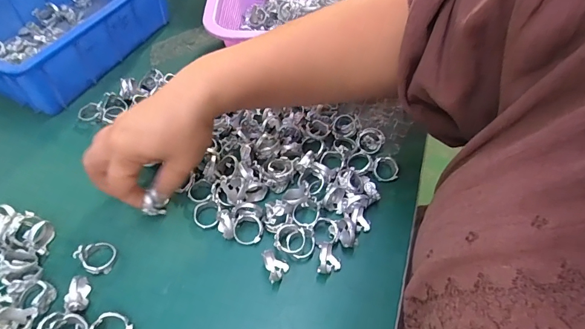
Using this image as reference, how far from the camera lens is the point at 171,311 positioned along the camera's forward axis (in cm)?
27.9

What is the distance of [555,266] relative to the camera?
16.7 centimetres

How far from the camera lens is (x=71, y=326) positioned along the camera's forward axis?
0.874 ft

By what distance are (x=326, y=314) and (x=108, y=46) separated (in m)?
0.387

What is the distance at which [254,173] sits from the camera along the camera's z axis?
1.142ft

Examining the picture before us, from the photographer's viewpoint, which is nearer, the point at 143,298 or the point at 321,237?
the point at 143,298

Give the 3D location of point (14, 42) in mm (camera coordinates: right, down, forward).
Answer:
(-352, -154, 456)

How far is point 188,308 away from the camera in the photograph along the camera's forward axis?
0.281 meters

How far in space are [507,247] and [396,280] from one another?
5.16 inches

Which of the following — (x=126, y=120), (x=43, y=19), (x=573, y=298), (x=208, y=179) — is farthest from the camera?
(x=43, y=19)

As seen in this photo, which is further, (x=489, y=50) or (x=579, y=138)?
(x=489, y=50)

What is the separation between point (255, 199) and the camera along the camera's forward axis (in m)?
0.340

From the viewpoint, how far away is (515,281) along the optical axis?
0.586 feet

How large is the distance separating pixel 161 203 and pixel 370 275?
7.50 inches

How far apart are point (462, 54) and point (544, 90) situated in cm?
6.0

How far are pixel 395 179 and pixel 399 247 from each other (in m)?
0.070

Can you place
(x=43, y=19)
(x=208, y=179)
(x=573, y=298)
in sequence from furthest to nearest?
(x=43, y=19) > (x=208, y=179) > (x=573, y=298)

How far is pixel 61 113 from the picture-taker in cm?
40.4

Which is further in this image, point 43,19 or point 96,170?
point 43,19

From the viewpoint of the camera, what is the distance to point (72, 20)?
49.6cm

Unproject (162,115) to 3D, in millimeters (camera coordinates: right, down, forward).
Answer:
(-94, -36, 261)

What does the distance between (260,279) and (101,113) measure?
0.255 meters

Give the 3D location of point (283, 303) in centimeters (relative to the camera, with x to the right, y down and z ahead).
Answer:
(-0.7, 11.0, 28.4)
